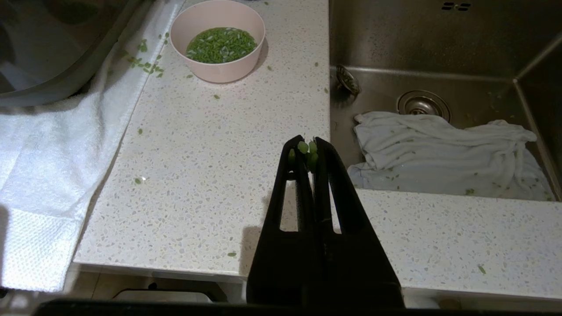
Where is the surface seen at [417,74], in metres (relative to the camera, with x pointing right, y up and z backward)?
(0.325, 0.204, -0.675)

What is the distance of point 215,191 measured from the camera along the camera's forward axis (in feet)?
1.062

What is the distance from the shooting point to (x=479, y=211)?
30.5 centimetres

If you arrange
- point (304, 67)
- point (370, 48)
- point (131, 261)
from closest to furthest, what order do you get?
point (131, 261), point (304, 67), point (370, 48)

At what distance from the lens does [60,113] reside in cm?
35.6

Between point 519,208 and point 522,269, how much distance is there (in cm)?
6.6

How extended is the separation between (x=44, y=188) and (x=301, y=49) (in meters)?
0.369

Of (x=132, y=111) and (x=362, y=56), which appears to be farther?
(x=362, y=56)

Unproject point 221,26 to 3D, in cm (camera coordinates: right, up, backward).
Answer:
(-8.9, 18.9, -39.9)

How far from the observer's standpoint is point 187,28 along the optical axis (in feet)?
1.251

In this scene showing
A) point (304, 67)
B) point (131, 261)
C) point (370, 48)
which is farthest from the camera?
point (370, 48)

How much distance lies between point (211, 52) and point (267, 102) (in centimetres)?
10.6

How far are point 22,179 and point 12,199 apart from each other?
0.076ft

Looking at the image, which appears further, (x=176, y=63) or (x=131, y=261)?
(x=176, y=63)

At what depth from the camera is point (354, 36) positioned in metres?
0.612

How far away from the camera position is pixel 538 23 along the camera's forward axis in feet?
1.803

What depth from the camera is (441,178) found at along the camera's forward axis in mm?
559

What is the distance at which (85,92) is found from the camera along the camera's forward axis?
14.45 inches

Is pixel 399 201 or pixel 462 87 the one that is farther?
pixel 462 87

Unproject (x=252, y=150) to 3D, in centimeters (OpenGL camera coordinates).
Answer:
(-3.8, 1.0, -34.4)

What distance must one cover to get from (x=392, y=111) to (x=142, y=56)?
0.512 meters

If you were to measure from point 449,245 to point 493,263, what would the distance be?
4.4 cm

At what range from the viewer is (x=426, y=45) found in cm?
61.2
